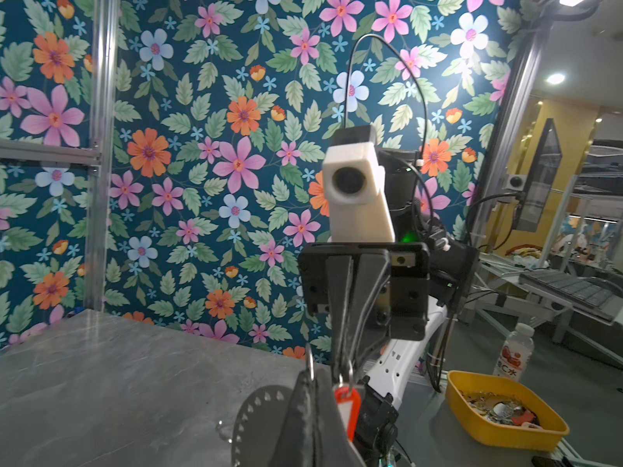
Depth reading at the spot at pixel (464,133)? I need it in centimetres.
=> About 66.9 centimetres.
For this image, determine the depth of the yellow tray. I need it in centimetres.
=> About 56.6 centimetres.
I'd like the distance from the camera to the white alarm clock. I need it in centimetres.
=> No white alarm clock in view.
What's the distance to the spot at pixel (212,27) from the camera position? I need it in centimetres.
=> About 66.2 centimetres.
